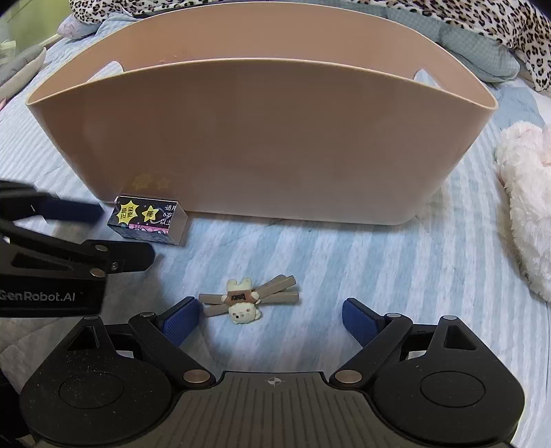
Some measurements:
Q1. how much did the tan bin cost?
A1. Can't tell the bin's price from a photo.

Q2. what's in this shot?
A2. A gripper is next to a small patterned box on a striped cloth, with a tan bin, a black game controller and a small bundle with a beige animal-shaped piece nearby.

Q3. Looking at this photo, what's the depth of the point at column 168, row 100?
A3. 3.4 inches

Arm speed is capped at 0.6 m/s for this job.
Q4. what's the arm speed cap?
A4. 0.6 m/s

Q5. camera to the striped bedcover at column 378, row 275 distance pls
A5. 6.4 inches

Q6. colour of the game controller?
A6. black

